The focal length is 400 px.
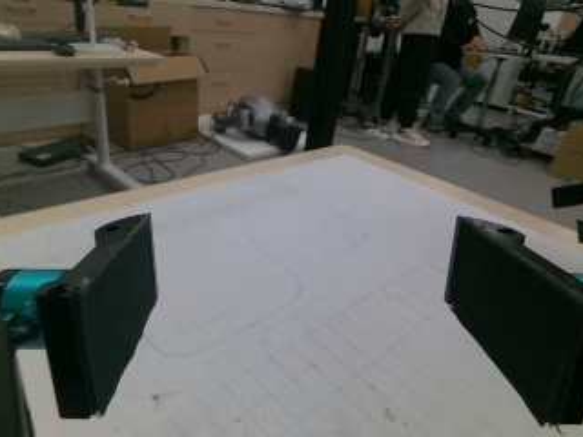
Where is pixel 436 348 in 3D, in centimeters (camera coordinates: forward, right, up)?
(31.3, 11.1, -10.0)

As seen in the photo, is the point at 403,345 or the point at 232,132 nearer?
the point at 403,345

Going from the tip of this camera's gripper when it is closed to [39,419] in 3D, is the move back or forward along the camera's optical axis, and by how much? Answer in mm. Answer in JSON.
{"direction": "forward", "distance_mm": 99}

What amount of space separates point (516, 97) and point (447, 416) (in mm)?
4493

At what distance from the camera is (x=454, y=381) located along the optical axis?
0.286 m

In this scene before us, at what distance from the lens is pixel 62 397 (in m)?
0.064

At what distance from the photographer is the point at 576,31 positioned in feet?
11.070

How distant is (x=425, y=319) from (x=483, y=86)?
3.741 m

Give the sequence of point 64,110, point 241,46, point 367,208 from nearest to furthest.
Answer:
point 367,208
point 64,110
point 241,46

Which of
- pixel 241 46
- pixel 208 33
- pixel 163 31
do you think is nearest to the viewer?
pixel 163 31

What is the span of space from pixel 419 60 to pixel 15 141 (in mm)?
2841

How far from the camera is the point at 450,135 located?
11.783ft

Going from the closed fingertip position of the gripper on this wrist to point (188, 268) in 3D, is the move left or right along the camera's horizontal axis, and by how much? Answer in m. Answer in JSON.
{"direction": "left", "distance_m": 0.095}

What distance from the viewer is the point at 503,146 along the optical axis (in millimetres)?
3399

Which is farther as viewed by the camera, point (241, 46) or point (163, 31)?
point (241, 46)

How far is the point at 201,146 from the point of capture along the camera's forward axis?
8.228 ft

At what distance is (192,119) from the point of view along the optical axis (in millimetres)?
2564

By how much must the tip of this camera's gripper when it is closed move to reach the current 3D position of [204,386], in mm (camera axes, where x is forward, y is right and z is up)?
(137, -57, -101)

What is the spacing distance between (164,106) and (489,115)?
3089 millimetres

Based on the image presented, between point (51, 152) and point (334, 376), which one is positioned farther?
point (51, 152)

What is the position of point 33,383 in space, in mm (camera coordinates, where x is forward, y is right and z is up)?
(232, -160, -102)

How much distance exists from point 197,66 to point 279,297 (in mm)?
2375

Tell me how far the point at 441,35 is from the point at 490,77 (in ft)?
2.474

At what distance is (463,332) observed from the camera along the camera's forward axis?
1.094 feet

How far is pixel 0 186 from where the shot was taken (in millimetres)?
1712

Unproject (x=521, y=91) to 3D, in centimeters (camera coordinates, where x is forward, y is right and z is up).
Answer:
(398.4, 222.4, 122.8)

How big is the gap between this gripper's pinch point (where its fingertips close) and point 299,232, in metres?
0.329
